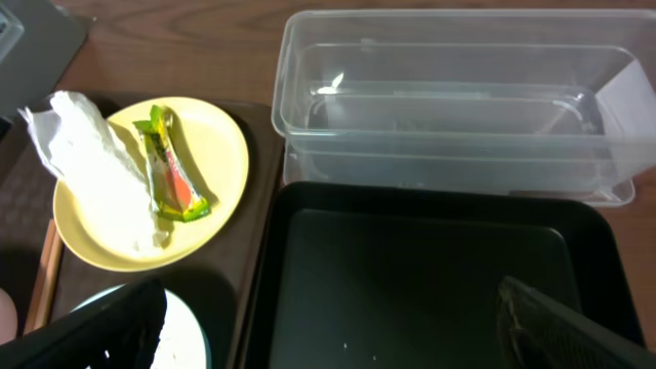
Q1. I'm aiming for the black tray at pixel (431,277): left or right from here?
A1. Right

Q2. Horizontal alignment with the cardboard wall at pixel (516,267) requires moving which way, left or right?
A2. No cardboard wall in view

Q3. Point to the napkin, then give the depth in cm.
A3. (87,155), 32.0cm

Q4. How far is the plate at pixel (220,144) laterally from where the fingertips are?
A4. 11.0cm to the left

